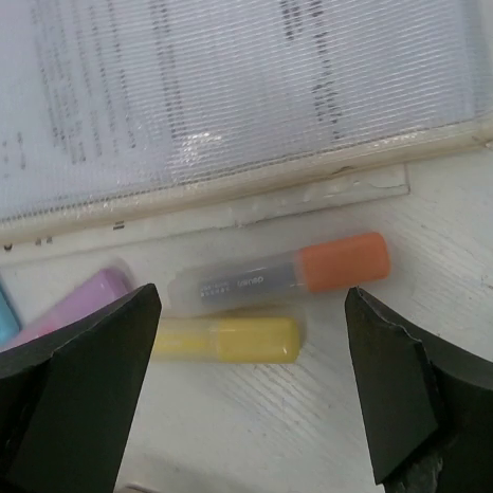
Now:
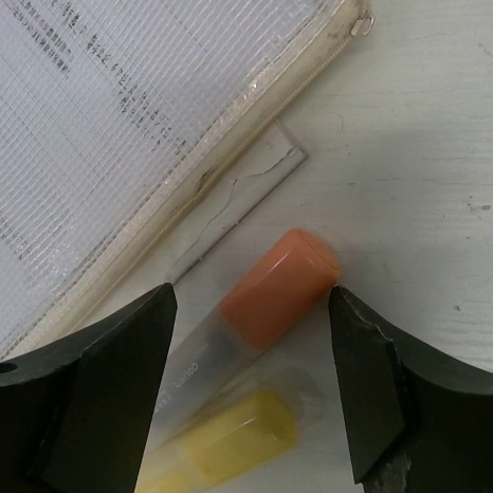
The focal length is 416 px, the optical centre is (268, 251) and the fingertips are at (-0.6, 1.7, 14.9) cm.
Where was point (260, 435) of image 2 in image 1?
[274, 344]
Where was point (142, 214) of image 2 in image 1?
[288, 165]
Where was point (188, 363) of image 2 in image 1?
[256, 274]
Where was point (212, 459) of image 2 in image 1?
[234, 343]
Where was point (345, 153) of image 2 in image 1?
[431, 206]
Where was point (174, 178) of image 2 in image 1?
[326, 157]
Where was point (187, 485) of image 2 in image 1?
[207, 349]
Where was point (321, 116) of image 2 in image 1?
[431, 176]
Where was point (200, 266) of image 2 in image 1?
[299, 218]
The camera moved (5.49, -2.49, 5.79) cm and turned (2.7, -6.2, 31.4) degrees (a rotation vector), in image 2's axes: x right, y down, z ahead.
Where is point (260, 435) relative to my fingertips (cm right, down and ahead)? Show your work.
In image 1: (274, 344)
Lens distortion: small
Corrected for the turn = (274, 344) rotated by (-2.7, 6.2, -31.4) degrees = (372, 336)
Shift in x = 372 − 260 = 112 px
Pixels from centre = 372 − 268 = 104 px
Depth = (focal length × move right − pixels from centre × move ahead) ÷ shift = (416 × 5.49 − 104 × 5.79) ÷ 112 = (2283.84 − 602.16) ÷ 112 = 1681.68 ÷ 112 = 15.0 cm
Right of the camera = (x − centre x) × depth ÷ focal length = (260 − 268) × 15.0 ÷ 416 = -0.3 cm
Down from the camera = (y − centre y) × depth ÷ focal length = (435 − 251) × 15.0 ÷ 416 = 6.6 cm
Offset = (right, down, depth) − fingertips = (-0.3, 6.6, 15.0) − (-0.6, 1.7, 14.9) = (0.3, 4.9, 0.1) cm
Between the fingers? no
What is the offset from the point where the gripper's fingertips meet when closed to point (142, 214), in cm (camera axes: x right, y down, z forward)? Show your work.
In image 1: (288, 165)
Lens distortion: small
Corrected for the turn = (288, 165) rotated by (-2.7, 6.2, -31.4) degrees = (288, 174)
Shift in x = 288 − 142 = 146 px
Pixels from centre = 288 − 268 = 20 px
Depth = (focal length × move right − pixels from centre × move ahead) ÷ shift = (416 × 5.49 − 20 × 5.79) ÷ 146 = (2283.84 − 115.8) ÷ 146 = 2168.04 ÷ 146 = 14.8 cm
Right of the camera = (x − centre x) × depth ÷ focal length = (142 − 268) × 14.8 ÷ 416 = -4.5 cm
Down from the camera = (y − centre y) × depth ÷ focal length = (214 − 251) × 14.8 ÷ 416 = -1.3 cm
Offset = (right, down, depth) − fingertips = (-4.5, -1.3, 14.8) − (-0.6, 1.7, 14.9) = (-3.9, -3.0, -0.1) cm
Between the fingers? no
